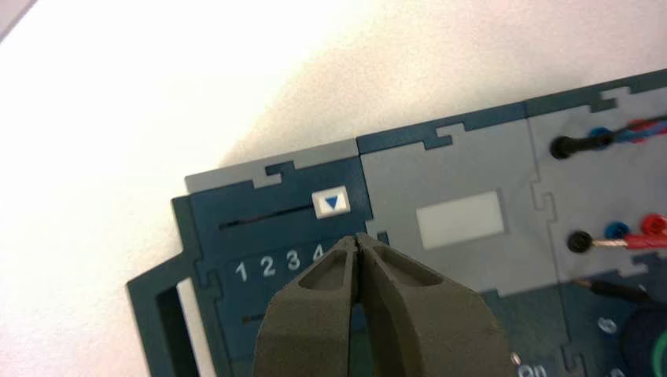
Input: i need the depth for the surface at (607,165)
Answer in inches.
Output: 7.7
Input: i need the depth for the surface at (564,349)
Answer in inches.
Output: 7.9
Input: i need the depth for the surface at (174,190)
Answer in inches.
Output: 10.9
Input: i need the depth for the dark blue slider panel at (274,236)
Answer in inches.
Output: 7.6
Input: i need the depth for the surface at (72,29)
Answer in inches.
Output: 10.5
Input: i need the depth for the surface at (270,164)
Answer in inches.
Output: 7.5
